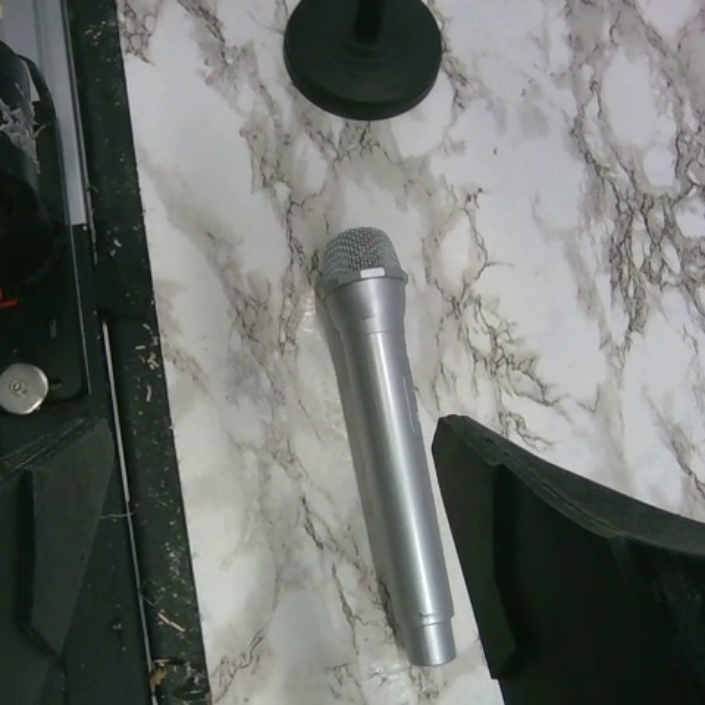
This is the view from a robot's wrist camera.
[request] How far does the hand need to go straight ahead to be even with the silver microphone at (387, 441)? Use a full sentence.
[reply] Along the tool axis, the silver microphone at (387, 441) sits beyond the tool tip by 8.0cm.
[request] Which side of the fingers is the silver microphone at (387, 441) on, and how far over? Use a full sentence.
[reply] To be in line with the silver microphone at (387, 441), the fingertips should slide 5.5cm to the right.
